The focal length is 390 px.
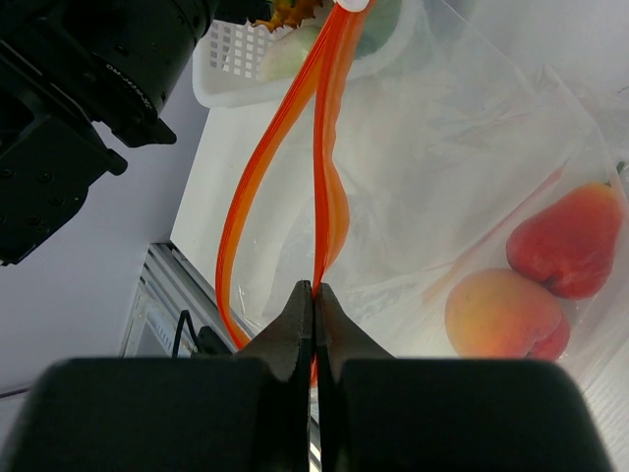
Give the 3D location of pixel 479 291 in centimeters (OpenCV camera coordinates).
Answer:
(12.7, 4.1, 30.4)

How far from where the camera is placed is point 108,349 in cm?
75.2

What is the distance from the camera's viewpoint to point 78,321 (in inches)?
26.41

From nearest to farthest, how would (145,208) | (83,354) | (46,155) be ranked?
(46,155) → (145,208) → (83,354)

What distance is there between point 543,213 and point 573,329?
8.7 centimetres

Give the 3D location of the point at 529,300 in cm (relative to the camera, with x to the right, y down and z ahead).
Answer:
(15.4, 4.4, 28.0)

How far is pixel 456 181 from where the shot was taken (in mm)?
337

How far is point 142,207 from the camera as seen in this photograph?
0.64 meters

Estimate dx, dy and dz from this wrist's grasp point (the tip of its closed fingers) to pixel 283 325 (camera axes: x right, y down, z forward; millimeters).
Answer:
(-7, 3, -50)

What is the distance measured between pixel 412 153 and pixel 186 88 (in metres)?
0.39

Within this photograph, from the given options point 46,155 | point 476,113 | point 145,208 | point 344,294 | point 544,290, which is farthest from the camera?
point 145,208

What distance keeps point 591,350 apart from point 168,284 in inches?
23.05

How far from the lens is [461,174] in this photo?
0.34m

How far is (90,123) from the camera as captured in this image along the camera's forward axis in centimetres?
18.5

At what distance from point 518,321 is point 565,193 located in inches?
4.00

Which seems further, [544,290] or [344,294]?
[344,294]

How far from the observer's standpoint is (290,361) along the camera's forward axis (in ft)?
0.25

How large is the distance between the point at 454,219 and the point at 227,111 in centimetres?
36.8

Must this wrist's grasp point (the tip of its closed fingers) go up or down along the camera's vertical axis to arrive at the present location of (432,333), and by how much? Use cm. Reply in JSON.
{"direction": "down", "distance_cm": 6.5}

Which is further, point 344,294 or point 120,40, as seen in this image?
point 344,294

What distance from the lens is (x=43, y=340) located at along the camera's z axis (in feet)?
2.12

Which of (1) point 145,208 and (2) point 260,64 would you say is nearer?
(2) point 260,64

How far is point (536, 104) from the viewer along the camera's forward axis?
0.978ft

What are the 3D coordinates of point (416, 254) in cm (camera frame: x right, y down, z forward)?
(9.0, 1.3, 35.6)

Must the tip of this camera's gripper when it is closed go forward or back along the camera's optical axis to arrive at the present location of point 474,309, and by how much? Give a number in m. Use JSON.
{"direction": "forward", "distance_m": 0.153}

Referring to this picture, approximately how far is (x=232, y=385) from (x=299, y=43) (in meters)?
0.38

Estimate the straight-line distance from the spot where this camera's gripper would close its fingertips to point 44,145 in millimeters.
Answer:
130
